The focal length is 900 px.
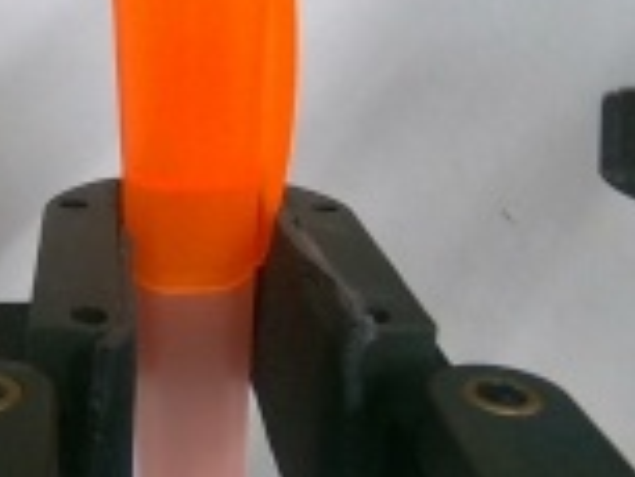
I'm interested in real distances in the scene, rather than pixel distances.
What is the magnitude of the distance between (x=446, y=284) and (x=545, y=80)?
7.8 centimetres

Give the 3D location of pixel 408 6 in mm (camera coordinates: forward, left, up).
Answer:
(272, -25, 67)

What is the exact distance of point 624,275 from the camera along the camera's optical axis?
263 mm

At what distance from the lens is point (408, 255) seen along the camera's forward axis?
23.7 centimetres

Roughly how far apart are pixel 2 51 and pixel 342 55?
0.09 metres

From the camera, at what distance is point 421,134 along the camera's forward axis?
0.835 feet

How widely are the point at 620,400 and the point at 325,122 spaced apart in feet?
0.34

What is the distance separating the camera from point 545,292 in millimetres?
250

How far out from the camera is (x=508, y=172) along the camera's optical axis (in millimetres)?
262

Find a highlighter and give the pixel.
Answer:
(201,68)

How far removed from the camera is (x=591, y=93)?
0.29m

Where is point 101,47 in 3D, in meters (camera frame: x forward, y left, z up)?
(0.225, 0.055, 0.049)

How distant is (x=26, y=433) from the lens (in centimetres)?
6.4

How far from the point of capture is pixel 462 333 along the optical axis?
0.23 metres
